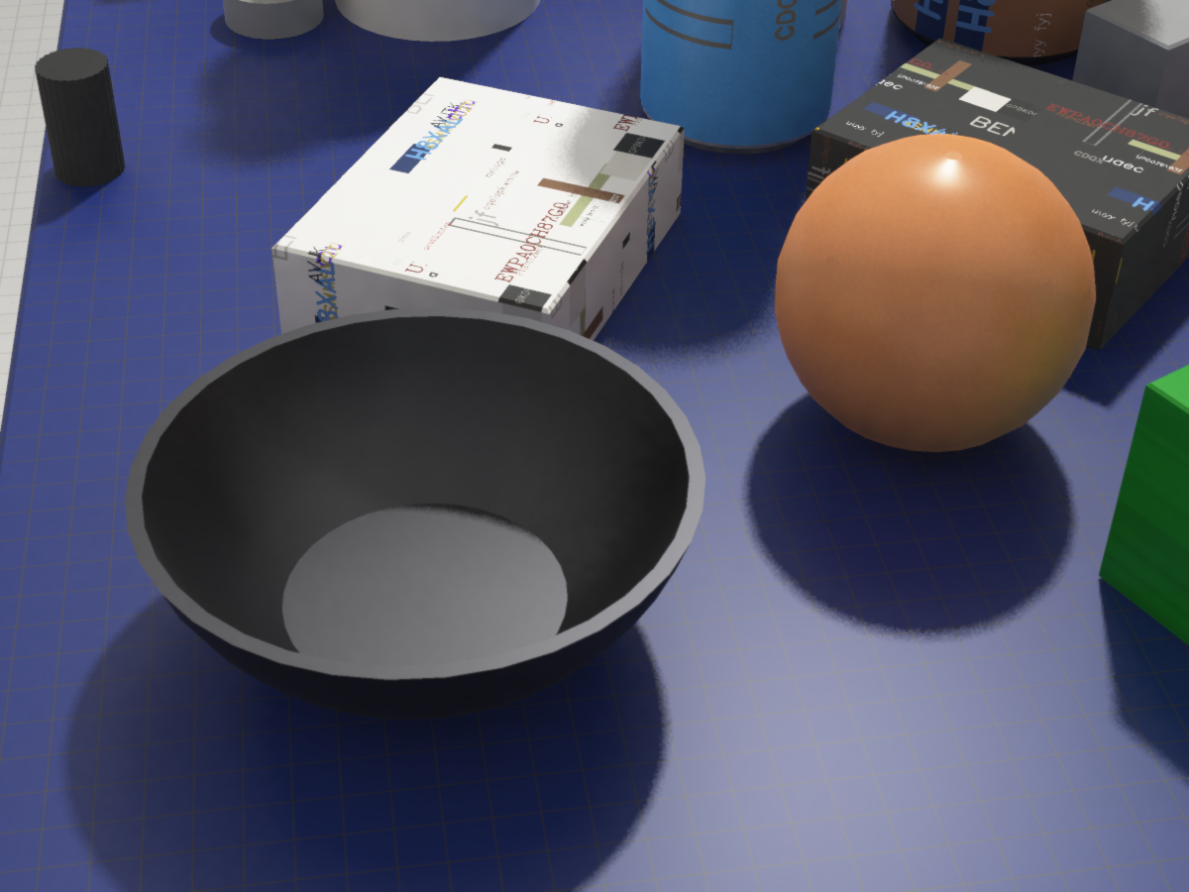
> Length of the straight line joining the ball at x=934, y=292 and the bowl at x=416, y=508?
The distance is about 113 millimetres.
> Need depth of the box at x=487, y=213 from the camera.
Estimated at 432 millimetres.
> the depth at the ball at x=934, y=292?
Its depth is about 363 millimetres.
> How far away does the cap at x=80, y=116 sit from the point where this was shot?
476 millimetres.
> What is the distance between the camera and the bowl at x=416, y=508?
Roughly 384 millimetres from the viewpoint.
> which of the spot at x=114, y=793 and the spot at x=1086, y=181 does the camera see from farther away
It would be the spot at x=1086, y=181.
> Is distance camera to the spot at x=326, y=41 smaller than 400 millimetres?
no
